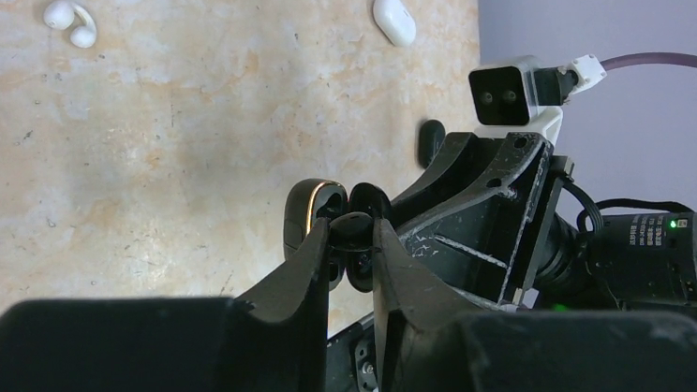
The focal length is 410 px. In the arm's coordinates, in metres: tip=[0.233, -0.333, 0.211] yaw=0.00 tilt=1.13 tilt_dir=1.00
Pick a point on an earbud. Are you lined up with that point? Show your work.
Earbud: at (58, 15)
Spot straight below the gripper: (351, 229)
Error right in the image ≈ -0.052 m
Error up in the image ≈ 0.111 m
Image right, in the arm's axes = (cos(yaw), sin(yaw)) = (cos(0.00), sin(0.00)) = (1.000, 0.000)
Image up, in the arm's axes = (-sin(yaw), cos(yaw)) = (0.000, 1.000)
Move = error right × image right + error up × image up = -0.052 × (1.000, 0.000) + 0.111 × (0.000, 1.000) = (-0.052, 0.111) m
Target = tip + move = (0.233, -0.333) + (-0.052, 0.111) = (0.181, -0.222) m
Distance to move = √((-0.052)² + 0.111²) = 0.123 m
Lined up (within 0.02 m)? 0.123 ≥ 0.02, so no
